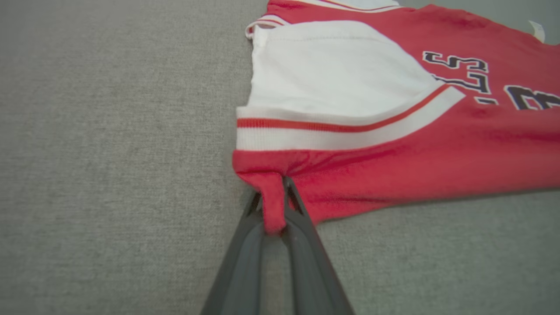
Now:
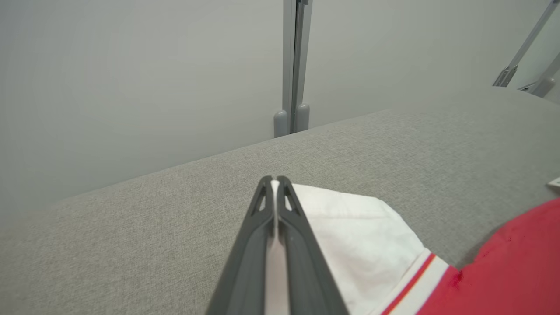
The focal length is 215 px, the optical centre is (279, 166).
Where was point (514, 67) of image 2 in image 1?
out of view
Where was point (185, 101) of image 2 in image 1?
out of view
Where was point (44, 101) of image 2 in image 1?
out of view
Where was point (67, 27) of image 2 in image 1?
out of view
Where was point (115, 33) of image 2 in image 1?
out of view
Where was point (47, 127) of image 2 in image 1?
out of view
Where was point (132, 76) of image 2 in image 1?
out of view
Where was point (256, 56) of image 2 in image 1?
out of view
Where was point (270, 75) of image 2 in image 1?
out of view
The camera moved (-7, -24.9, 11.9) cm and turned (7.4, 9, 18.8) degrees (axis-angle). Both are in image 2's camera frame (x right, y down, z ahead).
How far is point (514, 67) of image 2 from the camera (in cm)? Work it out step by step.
Match in image 1: out of view, so can't triangulate
Depth ≈ 77.9 cm
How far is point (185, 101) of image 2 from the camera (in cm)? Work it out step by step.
Match in image 1: out of view, so can't triangulate
Depth ≈ 44.1 cm
